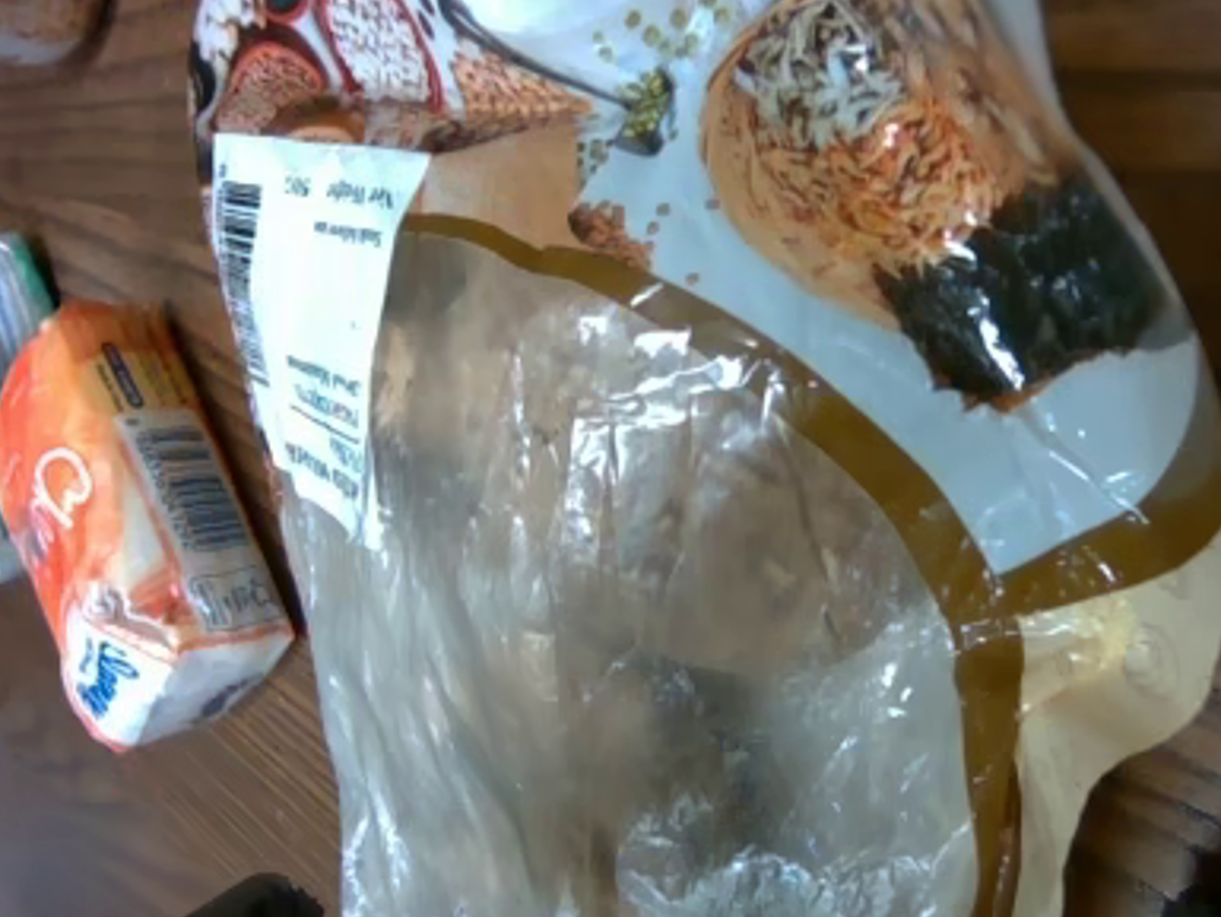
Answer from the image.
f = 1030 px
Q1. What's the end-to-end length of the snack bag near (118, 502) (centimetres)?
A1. 7.9 centimetres

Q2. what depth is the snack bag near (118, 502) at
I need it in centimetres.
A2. 18.2 centimetres

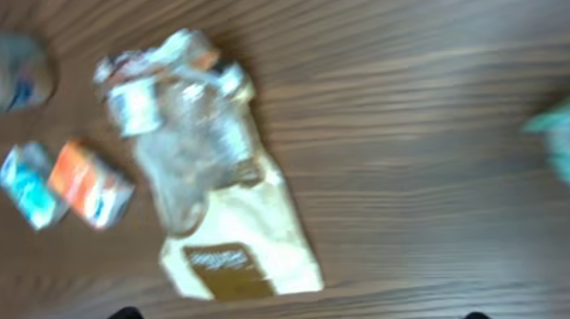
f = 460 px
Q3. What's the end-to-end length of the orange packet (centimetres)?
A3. 7.9 centimetres

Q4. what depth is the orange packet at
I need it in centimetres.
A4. 41.2 centimetres

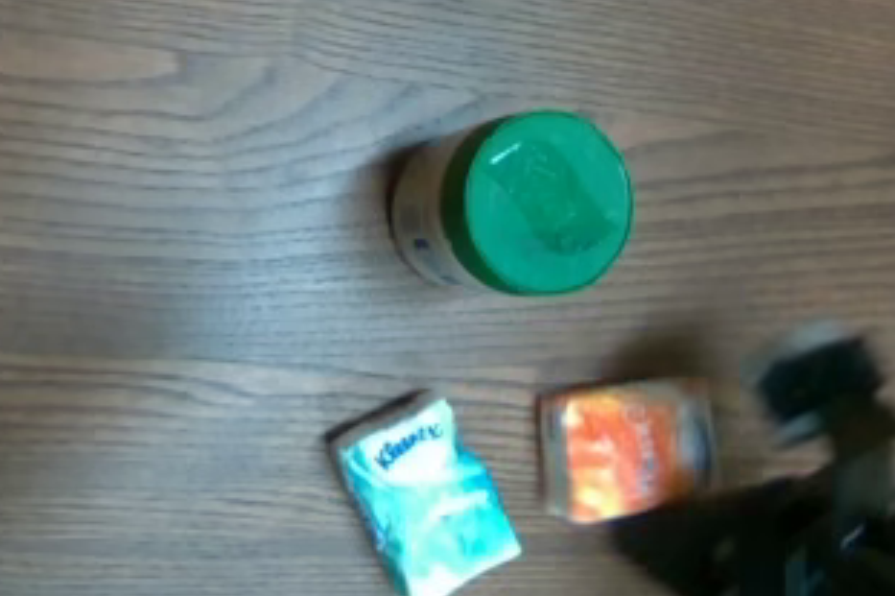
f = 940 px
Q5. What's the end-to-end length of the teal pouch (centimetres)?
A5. 7.6 centimetres

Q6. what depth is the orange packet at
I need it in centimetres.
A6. 40.3 centimetres

